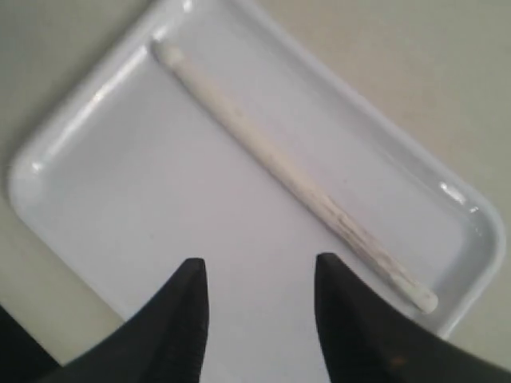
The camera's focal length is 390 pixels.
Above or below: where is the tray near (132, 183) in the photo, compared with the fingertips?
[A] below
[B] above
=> [B]
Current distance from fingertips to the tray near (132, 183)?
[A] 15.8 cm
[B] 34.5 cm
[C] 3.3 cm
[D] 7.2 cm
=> [A]
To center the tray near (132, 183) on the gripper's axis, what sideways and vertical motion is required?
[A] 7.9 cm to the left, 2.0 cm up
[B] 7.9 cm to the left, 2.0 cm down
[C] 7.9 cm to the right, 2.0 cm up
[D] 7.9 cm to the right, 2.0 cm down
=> [B]
